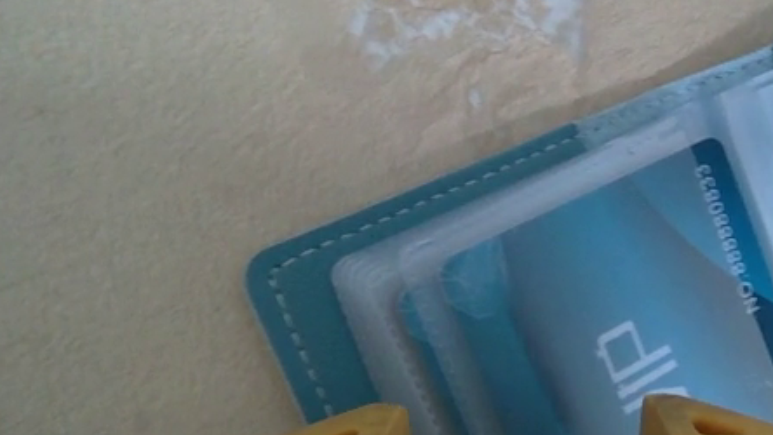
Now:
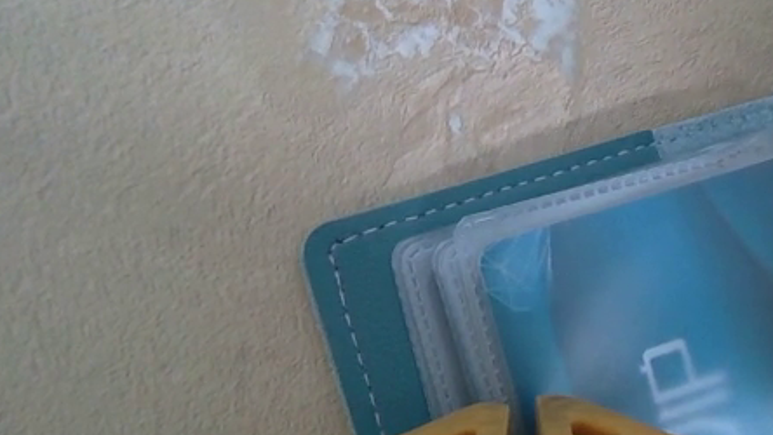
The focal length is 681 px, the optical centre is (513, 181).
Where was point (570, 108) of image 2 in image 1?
[577, 87]
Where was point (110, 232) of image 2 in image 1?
[174, 188]
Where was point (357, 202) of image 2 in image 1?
[388, 167]
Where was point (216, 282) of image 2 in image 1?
[265, 235]
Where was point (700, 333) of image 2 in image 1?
moved
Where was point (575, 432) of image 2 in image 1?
on the gripper
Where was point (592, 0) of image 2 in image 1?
out of view
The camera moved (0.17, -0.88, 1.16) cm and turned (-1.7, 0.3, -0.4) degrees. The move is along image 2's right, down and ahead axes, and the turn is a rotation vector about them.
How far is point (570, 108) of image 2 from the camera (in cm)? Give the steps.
In image 1: (577, 87)
Lens distortion: small
With the camera's turn undone = (577, 87) rotated by (1.7, -0.3, 0.4) degrees = (574, 67)
Disparity in y = 67 - 108 = -41 px
Pixels from centre = 67 - 181 = -114 px
Depth = (focal length × move down - pixels from centre × move ahead) / disparity = (681 × (-0.88) - (-114) × 1.16) / (-41) = (-599.28 - (-132.24)) / (-41) = -467.04 / (-41) = 11.4 cm
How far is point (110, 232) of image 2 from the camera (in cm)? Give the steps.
In image 1: (174, 188)
Lens distortion: small
With the camera's turn undone = (174, 188) rotated by (1.7, -0.3, 0.4) degrees = (170, 165)
Disparity in y = 165 - 232 = -67 px
Pixels from centre = 165 - 181 = -16 px
Depth = (focal length × move down - pixels from centre × move ahead) / disparity = (681 × (-0.88) - (-16) × 1.16) / (-67) = (-599.28 - (-18.56)) / (-67) = -580.72 / (-67) = 8.7 cm
